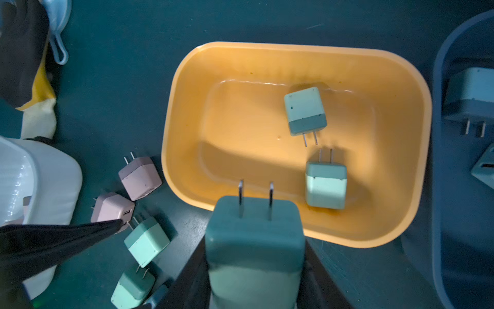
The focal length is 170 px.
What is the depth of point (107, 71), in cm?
29.2
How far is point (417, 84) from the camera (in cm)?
14.6
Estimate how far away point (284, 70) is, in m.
0.20
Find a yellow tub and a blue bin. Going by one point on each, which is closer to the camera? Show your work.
Yellow tub: pixel (229, 140), depth ≈ 24.0 cm
Blue bin: pixel (448, 237), depth ≈ 18.8 cm
Depths: 18.8 < 24.0
Closer: blue bin
